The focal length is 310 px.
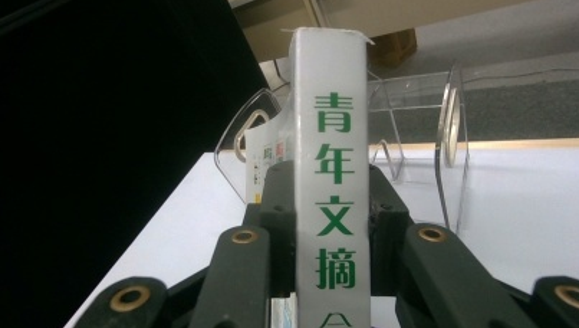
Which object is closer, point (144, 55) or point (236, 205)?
point (236, 205)

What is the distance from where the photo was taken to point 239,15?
1.766 meters

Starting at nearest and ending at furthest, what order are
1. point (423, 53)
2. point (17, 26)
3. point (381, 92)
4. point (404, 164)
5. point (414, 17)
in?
point (381, 92)
point (404, 164)
point (17, 26)
point (414, 17)
point (423, 53)

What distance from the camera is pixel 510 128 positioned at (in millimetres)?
1209

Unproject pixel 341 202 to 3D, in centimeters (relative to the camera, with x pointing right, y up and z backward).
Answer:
(1.3, -1.0, -7.9)

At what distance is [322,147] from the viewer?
0.080 metres

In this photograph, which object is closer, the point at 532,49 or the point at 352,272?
the point at 352,272

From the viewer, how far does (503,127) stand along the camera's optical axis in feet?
4.035

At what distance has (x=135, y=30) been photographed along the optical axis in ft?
4.425

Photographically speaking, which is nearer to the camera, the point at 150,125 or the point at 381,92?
the point at 381,92

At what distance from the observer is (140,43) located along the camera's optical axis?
53.92 inches

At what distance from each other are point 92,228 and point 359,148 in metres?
1.396

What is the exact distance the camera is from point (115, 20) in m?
1.275

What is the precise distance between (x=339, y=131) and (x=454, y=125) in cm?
24.4

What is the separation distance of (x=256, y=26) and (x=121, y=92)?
844 millimetres

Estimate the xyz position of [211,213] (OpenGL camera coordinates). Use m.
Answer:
(-0.128, -0.082, -0.518)

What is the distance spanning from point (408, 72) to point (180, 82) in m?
1.254

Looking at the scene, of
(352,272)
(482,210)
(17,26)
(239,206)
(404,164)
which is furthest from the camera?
(17,26)

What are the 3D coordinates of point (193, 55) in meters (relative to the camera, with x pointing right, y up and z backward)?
(-0.467, 0.527, -1.520)

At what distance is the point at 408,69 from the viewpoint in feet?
5.898

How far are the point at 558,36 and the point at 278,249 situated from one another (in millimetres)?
1994

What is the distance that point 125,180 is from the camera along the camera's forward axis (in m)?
1.335

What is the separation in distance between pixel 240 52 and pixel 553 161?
1.352m
